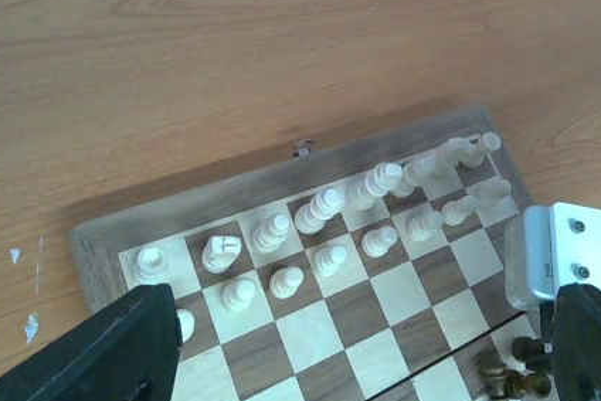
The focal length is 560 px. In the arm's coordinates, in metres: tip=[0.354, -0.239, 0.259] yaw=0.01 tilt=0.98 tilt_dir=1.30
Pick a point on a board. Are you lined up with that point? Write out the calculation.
Board: at (346, 367)
Going straight down, the gripper lands at: (199, 379)
Gap right in the image ≈ 0.078 m
Gap up in the image ≈ 0.008 m
Image right, in the arm's axes = (cos(yaw), sin(yaw)) = (cos(0.01), sin(0.01)) = (1.000, 0.010)
Image up, in the arm's axes = (-sin(yaw), cos(yaw)) = (-0.010, 1.000)
Move = gap right × image right + gap up × image up = 0.078 × (1.000, 0.010) + 0.008 × (-0.010, 1.000) = (0.078, 0.009) m
Goal = tip + move = (0.354, -0.239) + (0.078, 0.009) = (0.432, -0.230) m
Length of the move = √(0.078² + 0.009²) = 0.079 m
Lined up (within 0.02 m)? 0.079 ≥ 0.02, so no
